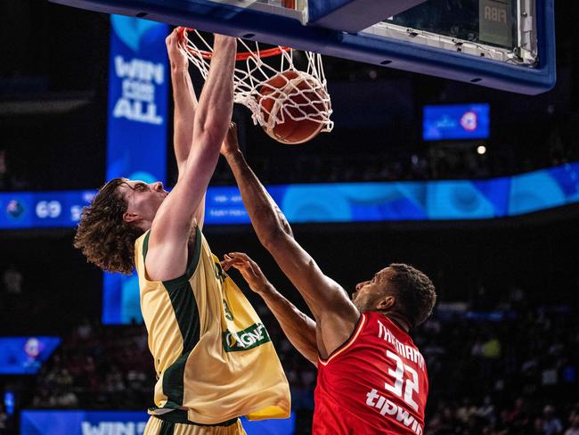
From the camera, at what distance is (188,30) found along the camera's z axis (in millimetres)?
3695

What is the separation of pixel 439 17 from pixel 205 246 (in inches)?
47.8

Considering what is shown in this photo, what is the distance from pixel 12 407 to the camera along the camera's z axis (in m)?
11.5

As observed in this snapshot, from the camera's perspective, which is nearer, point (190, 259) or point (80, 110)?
point (190, 259)

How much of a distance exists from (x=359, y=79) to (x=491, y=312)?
753cm

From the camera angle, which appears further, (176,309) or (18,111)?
(18,111)

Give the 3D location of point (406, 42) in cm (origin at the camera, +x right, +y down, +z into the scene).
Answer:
(42, -63, 299)

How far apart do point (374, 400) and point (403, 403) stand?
14 centimetres

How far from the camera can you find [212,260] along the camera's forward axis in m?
3.07

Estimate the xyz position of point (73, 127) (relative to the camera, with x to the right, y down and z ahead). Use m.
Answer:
(-5.47, -2.29, 21.14)

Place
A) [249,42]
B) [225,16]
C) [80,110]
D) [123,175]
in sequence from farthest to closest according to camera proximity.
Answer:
[80,110], [123,175], [249,42], [225,16]

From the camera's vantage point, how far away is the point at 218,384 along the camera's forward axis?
2908 millimetres

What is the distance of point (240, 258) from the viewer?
359 cm

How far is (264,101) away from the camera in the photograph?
3.58 metres

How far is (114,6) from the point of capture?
2404 millimetres

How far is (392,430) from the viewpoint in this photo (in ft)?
10.7

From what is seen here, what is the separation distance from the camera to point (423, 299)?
3.58m

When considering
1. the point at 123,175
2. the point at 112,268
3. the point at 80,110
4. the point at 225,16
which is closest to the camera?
the point at 225,16

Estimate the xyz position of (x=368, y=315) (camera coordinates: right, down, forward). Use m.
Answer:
(0.32, 0.40, 3.39)

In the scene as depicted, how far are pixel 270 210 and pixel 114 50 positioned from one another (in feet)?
37.9

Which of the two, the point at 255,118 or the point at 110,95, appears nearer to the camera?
the point at 255,118

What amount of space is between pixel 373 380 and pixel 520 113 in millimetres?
18433

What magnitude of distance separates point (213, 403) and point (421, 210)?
50.1ft
